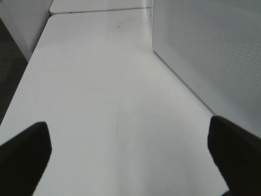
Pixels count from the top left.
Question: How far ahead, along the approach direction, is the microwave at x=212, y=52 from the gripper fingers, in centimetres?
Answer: Approx. 23.8cm.

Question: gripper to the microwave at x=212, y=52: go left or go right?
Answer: Pretty sure it's right.

